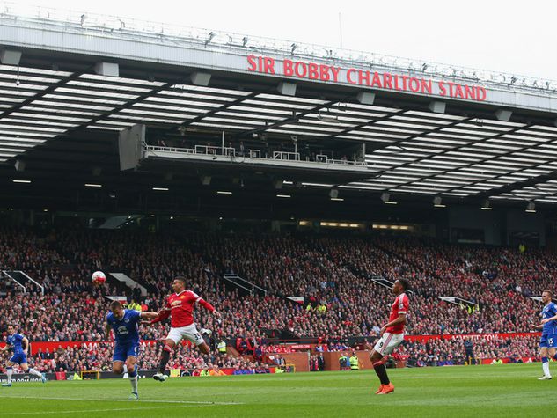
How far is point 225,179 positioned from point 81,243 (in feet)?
34.2

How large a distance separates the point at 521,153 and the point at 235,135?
1923 cm

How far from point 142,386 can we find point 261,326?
1076 inches

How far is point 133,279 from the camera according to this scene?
55092mm

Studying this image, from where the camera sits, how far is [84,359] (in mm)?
40531

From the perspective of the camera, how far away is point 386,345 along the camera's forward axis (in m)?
16.8

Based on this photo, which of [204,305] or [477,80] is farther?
[477,80]

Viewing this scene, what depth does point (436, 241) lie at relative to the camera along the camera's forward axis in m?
76.0

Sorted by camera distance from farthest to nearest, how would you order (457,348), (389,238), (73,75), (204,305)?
(389,238)
(457,348)
(73,75)
(204,305)

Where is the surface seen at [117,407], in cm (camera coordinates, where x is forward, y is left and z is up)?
(1499, 261, -320)

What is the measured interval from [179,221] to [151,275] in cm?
978

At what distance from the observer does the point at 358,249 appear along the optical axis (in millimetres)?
70361

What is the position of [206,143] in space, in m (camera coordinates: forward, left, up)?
(46.85, 3.65, 3.34)

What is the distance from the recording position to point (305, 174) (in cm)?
4798

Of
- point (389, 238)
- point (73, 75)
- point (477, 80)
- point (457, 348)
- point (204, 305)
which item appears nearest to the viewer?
point (204, 305)

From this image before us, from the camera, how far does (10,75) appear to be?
119 feet

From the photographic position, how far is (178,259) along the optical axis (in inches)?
2322

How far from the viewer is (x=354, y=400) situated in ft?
50.8

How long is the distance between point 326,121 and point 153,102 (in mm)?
8992

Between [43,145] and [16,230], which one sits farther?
[16,230]

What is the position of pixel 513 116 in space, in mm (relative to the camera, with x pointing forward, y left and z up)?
(47186, -11933, 4693)

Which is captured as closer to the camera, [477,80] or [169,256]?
[477,80]

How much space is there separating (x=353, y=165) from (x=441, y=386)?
28.2m
